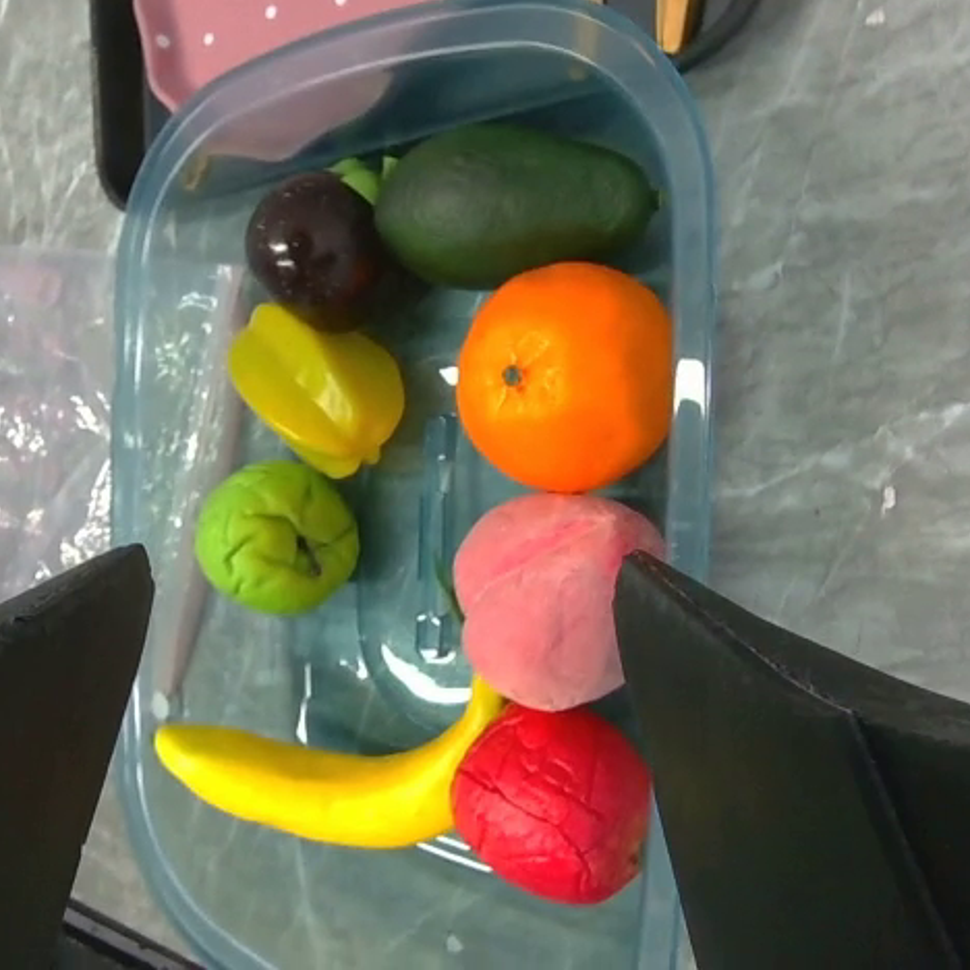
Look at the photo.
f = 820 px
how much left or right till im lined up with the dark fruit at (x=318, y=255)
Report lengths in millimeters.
30 millimeters to the left, roughly.
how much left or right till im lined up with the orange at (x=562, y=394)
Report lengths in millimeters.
52 millimeters to the right, roughly.
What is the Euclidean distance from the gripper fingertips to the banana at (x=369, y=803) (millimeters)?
Something like 214 millimeters.
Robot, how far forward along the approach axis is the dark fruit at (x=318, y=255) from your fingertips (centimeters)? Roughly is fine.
18 centimeters more.
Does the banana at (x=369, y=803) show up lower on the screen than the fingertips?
Yes.
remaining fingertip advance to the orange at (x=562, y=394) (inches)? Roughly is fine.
Close to 4 inches.
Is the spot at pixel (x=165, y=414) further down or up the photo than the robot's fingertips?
The spot at pixel (x=165, y=414) is further up in the photo.
